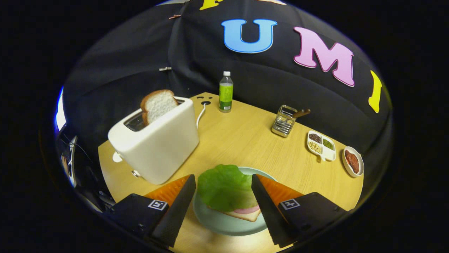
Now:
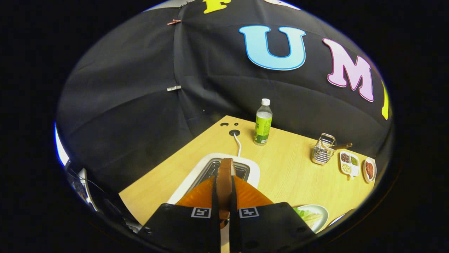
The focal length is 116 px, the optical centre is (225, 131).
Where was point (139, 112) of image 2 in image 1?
[134, 86]
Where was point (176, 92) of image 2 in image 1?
[166, 72]
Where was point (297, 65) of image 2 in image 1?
[264, 48]
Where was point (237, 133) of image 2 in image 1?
[208, 103]
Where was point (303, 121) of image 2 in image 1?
[271, 98]
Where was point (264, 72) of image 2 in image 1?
[237, 55]
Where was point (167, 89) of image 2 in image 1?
[159, 69]
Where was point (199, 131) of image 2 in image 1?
hidden
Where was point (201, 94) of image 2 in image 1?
[187, 74]
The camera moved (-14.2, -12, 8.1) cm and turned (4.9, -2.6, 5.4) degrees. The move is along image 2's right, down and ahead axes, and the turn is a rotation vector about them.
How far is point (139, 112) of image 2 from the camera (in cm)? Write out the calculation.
Match in image 1: (134, 86)
Lens distortion: too large to triangulate
Depth by eye ~ 52.3 cm
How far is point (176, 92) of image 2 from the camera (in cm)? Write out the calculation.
Match in image 1: (166, 72)
Lens distortion: too large to triangulate
Depth by eye ~ 68.4 cm
